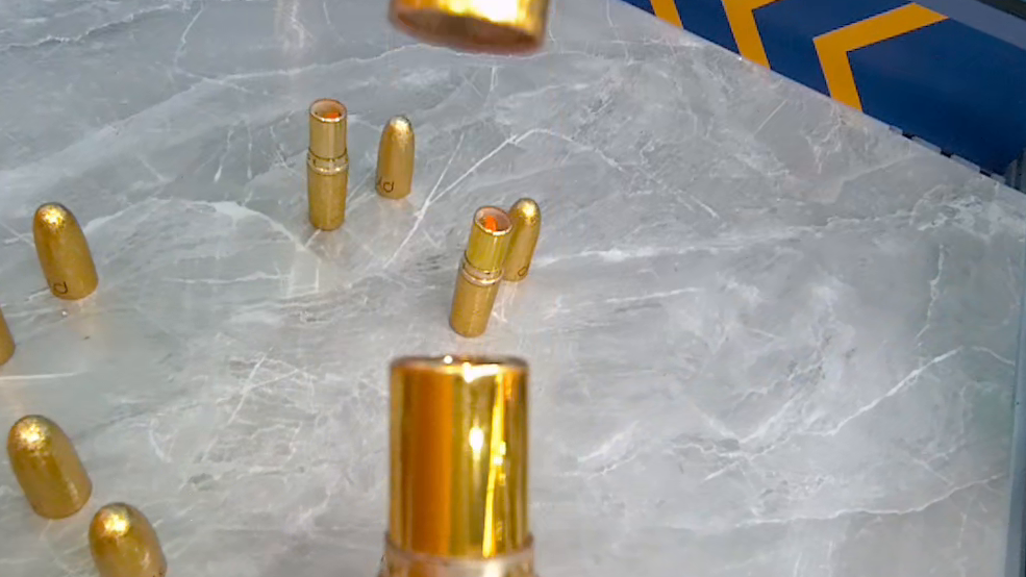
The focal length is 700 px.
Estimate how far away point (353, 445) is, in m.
0.279
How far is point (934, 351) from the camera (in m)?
0.372
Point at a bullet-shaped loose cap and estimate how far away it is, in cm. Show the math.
Location: (67, 252)
Endpoints: (48, 203), (78, 300)
Size in pixels = sqrt((78 - 48)^2 + (300 - 203)^2) = 102 px
Physical size ≈ 4.0 cm
Distance from the camera = focal length * physical size / size in pixels = 700 * 4.0 / 102 = 27.5 cm
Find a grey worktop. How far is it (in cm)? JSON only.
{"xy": [724, 406], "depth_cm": 32.3}
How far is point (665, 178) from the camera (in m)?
0.426
